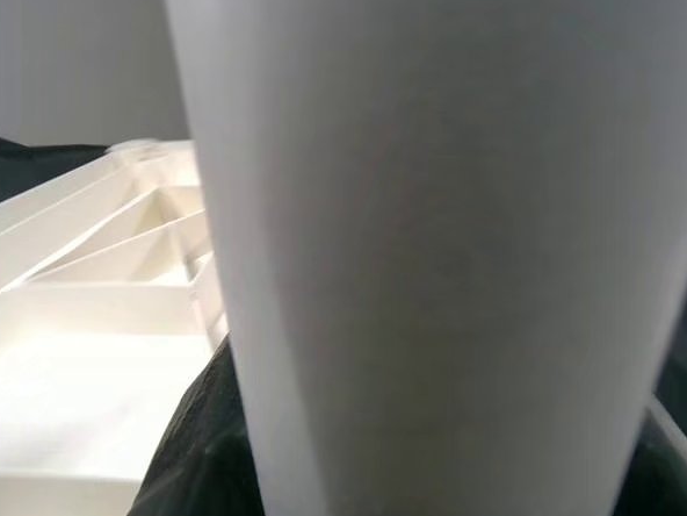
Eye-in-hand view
Taking depth into account, what's the distance between pixel (367, 45) and pixel (614, 102)? Answer: About 0.025 meters.
Please tell me the depth of pixel (153, 460) as seen from the camera. Answer: About 0.059 meters.
Give me the range from the camera to pixel (303, 13). Answer: About 0.044 meters.
How far apart, point to point, are pixel (153, 460) and pixel (539, 105)? Answer: About 0.060 meters.
How far from the camera would you say pixel (539, 105) is? Answer: About 0.044 meters.
Depth estimate for pixel (367, 45), please. Answer: About 0.043 meters.
Estimate the camera's range to pixel (614, 102). Answer: About 0.045 meters.
